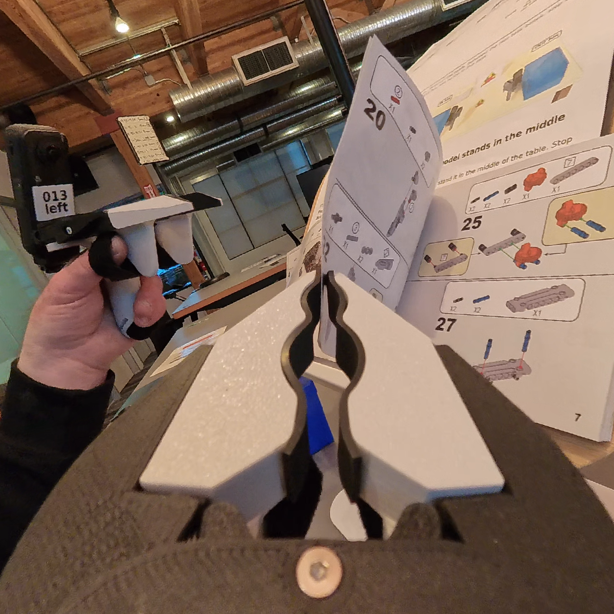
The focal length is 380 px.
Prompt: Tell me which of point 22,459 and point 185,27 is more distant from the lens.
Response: Point 185,27.

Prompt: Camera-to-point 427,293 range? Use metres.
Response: 0.22 meters.

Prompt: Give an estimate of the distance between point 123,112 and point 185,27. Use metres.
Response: 1.49 meters.

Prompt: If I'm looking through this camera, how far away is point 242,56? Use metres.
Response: 4.36 meters.

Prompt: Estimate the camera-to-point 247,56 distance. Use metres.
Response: 4.37 meters.

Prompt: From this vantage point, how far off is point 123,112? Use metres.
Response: 4.91 meters.

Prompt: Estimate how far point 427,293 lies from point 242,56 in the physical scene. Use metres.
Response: 5.07 meters.

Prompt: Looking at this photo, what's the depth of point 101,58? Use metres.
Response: 4.31 meters.

